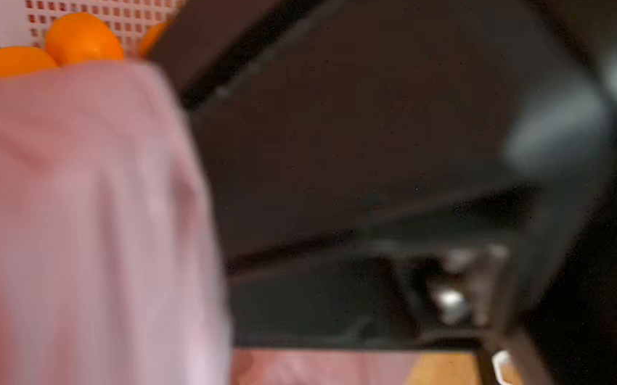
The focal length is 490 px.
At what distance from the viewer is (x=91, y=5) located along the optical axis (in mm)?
491

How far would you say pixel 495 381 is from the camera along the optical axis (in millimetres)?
365

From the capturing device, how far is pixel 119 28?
50.6 centimetres

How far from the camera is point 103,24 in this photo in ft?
1.52
